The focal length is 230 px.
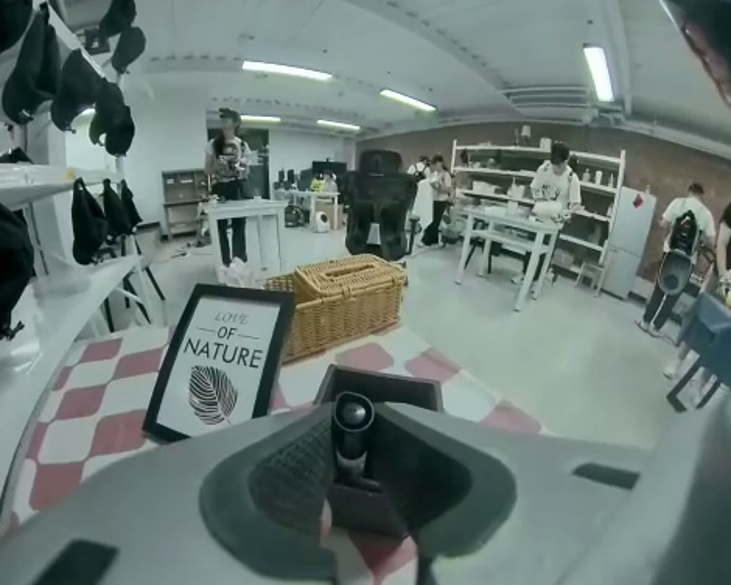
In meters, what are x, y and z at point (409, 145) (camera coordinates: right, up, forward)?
(1.075, 3.418, 4.919)

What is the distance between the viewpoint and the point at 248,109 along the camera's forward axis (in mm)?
3753

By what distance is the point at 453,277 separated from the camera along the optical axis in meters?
2.579

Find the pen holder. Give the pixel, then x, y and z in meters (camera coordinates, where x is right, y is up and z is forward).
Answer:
[389,386], at (0.020, -0.076, 0.181)

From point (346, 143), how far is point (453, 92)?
118.35 inches

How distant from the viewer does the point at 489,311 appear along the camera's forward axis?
194.7cm

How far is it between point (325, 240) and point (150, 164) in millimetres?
3470

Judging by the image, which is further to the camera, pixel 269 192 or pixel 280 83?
pixel 269 192

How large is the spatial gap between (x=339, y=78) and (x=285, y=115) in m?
1.664

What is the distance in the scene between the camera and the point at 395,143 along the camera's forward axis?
5.181 meters

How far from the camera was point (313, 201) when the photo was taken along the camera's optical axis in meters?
4.098

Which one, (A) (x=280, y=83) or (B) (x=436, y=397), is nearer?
(B) (x=436, y=397)

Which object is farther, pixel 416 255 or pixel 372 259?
pixel 416 255

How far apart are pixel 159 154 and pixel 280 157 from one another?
2.580 m

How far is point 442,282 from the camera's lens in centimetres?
243.1

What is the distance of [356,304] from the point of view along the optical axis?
1.243 feet

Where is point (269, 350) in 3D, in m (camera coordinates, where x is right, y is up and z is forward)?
(-0.107, -0.067, 0.247)

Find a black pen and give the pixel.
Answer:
[352, 431]

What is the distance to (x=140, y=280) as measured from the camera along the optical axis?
959 millimetres
